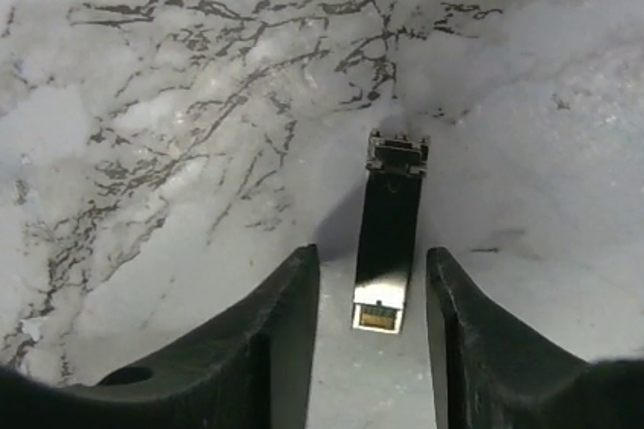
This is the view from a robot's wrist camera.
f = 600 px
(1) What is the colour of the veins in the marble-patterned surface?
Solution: Dark grey
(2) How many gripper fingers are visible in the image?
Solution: Two gripper fingers
(3) Quick check: width of the object at (388, 215) in mm? Answer in JSON.
Solution: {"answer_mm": 13}
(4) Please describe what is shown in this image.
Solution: A slim, rectangular metallic component lies on a marble-patterned surface between the two dark fingers of a gripper.
